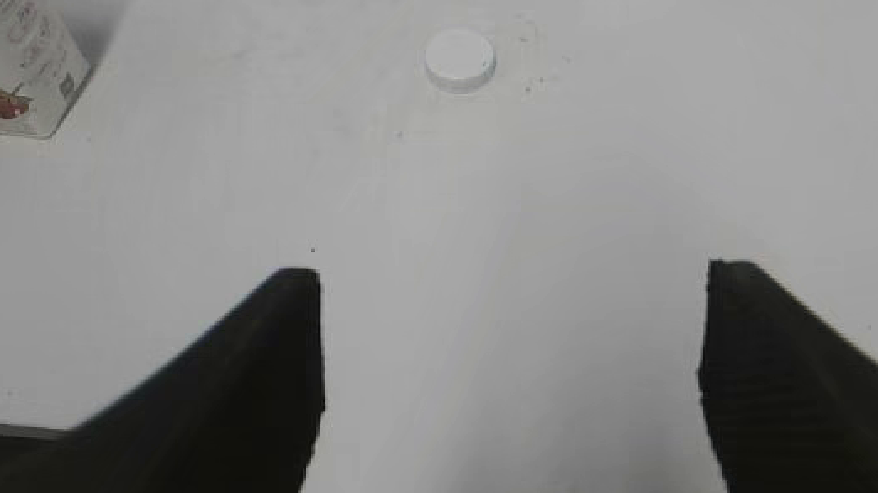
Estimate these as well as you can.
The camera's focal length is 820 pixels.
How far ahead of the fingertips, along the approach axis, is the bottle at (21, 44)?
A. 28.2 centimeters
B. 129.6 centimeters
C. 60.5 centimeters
A. 28.2 centimeters
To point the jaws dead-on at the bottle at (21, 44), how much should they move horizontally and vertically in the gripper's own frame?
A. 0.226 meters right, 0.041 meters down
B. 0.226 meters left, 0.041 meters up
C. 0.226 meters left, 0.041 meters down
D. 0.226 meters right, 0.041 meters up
C. 0.226 meters left, 0.041 meters down
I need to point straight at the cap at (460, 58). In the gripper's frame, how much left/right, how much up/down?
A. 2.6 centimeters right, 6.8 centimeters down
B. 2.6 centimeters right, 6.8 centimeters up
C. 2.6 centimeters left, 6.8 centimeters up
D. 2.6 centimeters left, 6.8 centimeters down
D. 2.6 centimeters left, 6.8 centimeters down
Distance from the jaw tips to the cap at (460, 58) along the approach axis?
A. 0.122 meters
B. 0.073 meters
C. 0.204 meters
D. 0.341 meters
D. 0.341 meters
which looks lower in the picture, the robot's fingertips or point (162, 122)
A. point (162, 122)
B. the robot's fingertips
B. the robot's fingertips
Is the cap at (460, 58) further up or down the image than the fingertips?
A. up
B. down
A. up
